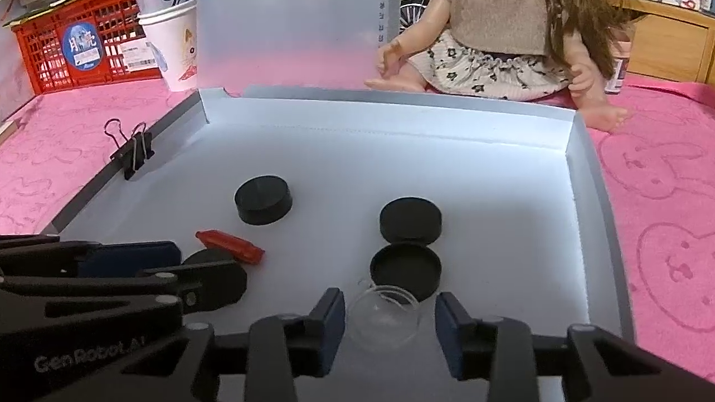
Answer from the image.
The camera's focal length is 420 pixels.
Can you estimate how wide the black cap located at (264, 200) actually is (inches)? I'd put it at 1.3 in.
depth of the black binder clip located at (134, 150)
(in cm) Its depth is about 24.8 cm.
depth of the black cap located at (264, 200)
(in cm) It's 22.8 cm away.
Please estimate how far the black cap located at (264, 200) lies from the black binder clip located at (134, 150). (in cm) Estimated: 11.5 cm.
